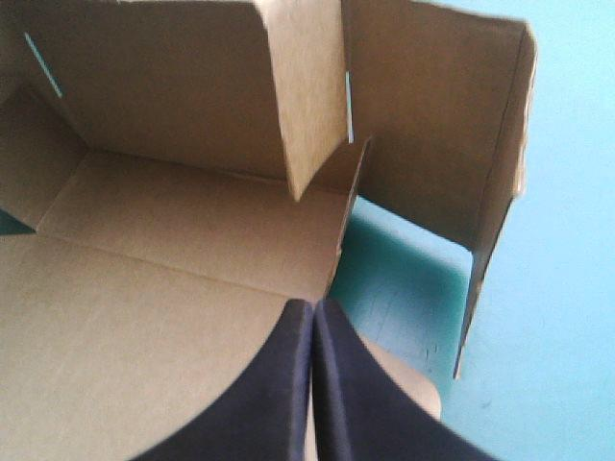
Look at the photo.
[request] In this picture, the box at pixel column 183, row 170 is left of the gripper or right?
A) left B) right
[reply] A
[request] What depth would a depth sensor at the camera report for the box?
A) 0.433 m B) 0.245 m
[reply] A
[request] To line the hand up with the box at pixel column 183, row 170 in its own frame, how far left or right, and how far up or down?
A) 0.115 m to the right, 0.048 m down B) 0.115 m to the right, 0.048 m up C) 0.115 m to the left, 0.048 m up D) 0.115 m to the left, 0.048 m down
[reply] D
